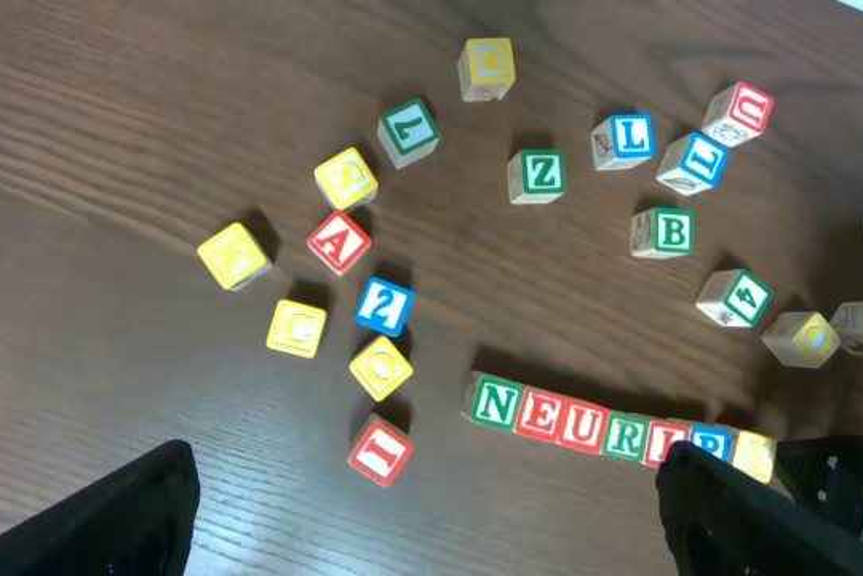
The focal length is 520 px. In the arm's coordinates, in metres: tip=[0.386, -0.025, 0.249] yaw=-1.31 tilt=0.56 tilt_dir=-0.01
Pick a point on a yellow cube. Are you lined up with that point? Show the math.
Yellow cube: pixel (379, 367)
Spot straight below the gripper: (360, 373)
Offset right in the picture: about 0.011 m
Offset up in the picture: about 0.003 m
Picture right, in the arm's axes = (cos(yaw), sin(yaw)) = (cos(-1.31), sin(-1.31)) = (0.258, -0.966)
Picture up, in the arm's axes = (-sin(yaw), cos(yaw)) = (0.966, 0.258)
Move = offset right * picture right + offset up * picture up = 0.011 * (0.258, -0.966) + 0.003 * (0.966, 0.258) = (0.006, -0.010) m
Target = tip + move = (0.386, -0.025) + (0.006, -0.010) = (0.392, -0.035) m
Length of the move = sqrt(0.006^2 + (-0.010)^2) = 0.012 m
Lined up (within 0.02 m)? 0.012 < 0.02, so yes
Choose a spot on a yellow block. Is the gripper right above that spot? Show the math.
Yellow block: pixel (298, 322)
Spot straight below the gripper: (360, 373)
Offset right in the picture: about -0.039 m
Offset up in the picture: about 0.030 m
Picture right, in the arm's axes = (cos(yaw), sin(yaw)) = (cos(-1.31), sin(-1.31)) = (0.258, -0.966)
Picture up, in the arm's axes = (-sin(yaw), cos(yaw)) = (0.966, 0.258)
Move = offset right * picture right + offset up * picture up = -0.039 * (0.258, -0.966) + 0.030 * (0.966, 0.258) = (0.019, 0.045) m
Target = tip + move = (0.386, -0.025) + (0.019, 0.045) = (0.405, 0.020) m
Length of the move = sqrt(0.019^2 + 0.045^2) = 0.049 m
Lined up (within 0.02 m)? 0.049 >= 0.02, so no
